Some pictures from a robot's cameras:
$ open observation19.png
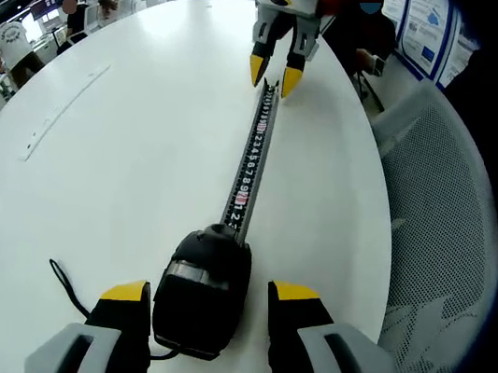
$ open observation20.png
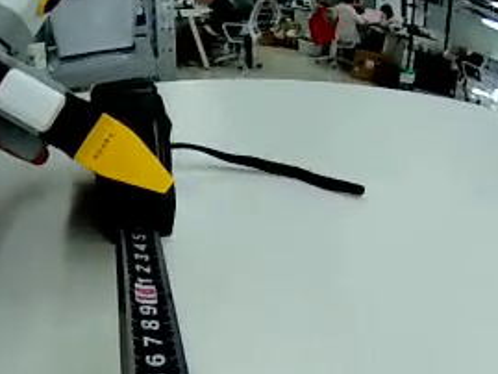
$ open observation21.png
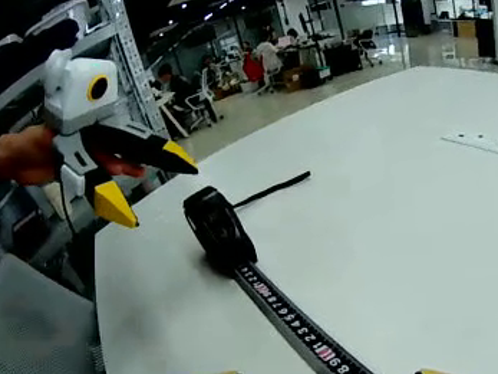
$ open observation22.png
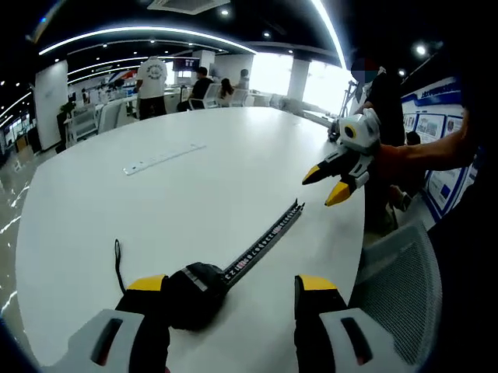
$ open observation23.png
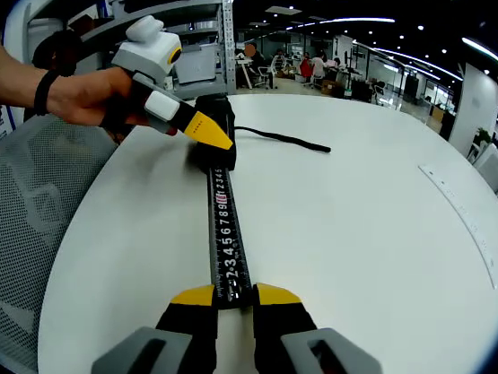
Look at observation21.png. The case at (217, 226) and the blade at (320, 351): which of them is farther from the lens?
the case
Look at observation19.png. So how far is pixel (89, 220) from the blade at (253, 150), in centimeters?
20.3 cm
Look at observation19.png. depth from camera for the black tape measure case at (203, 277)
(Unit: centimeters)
8.6 cm
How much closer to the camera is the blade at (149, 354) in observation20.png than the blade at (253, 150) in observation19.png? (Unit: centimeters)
8.6 cm
